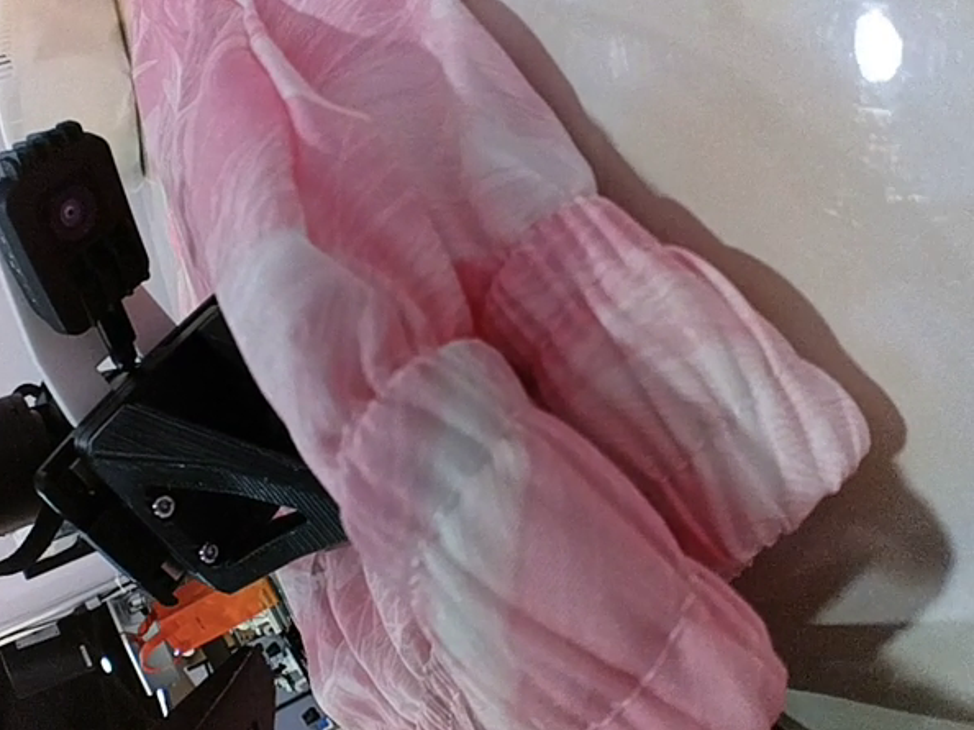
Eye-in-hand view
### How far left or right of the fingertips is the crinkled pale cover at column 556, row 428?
Right by 0.010 m

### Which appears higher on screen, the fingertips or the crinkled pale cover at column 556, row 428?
The crinkled pale cover at column 556, row 428

